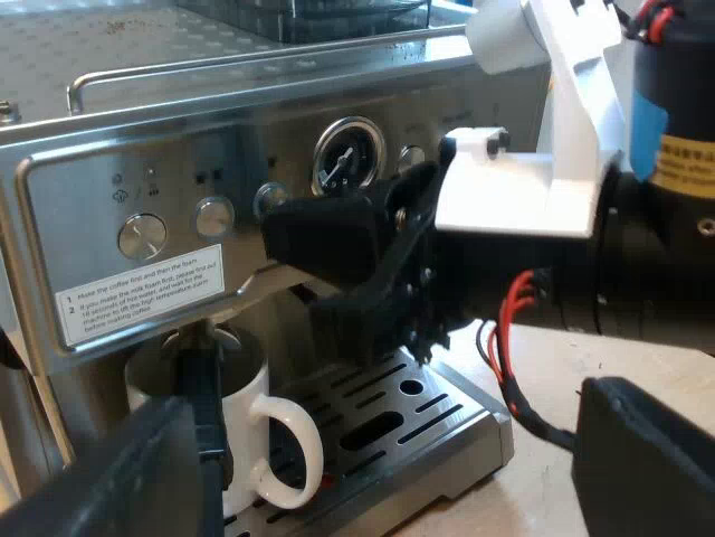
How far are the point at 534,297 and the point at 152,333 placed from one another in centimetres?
16.0

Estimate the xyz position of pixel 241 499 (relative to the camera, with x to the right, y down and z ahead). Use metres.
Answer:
(-0.076, 0.130, 0.413)

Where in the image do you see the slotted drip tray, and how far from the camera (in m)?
(447, 420), 0.498 m

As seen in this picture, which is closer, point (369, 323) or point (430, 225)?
point (369, 323)

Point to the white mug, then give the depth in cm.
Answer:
[244, 392], 37.4 cm

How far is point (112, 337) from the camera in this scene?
27.5 centimetres

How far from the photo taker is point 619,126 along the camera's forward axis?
0.21 meters

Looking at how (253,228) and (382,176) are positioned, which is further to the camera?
(382,176)

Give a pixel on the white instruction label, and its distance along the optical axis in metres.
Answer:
[140, 297], 0.275 metres

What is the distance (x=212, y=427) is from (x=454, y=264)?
4.91 inches

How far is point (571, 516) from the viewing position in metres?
0.50

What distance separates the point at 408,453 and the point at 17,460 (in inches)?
9.59

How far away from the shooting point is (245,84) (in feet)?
0.89

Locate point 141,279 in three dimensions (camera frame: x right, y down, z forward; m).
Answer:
(-0.090, -0.003, 0.272)

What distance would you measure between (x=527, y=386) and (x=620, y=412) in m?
0.55

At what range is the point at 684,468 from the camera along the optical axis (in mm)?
85

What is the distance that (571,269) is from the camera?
216mm

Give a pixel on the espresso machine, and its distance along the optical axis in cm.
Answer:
[101, 190], 24.5 cm

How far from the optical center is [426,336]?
0.23 metres

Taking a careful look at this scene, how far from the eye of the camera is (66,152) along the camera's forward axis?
0.23 meters

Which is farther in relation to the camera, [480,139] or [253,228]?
[253,228]
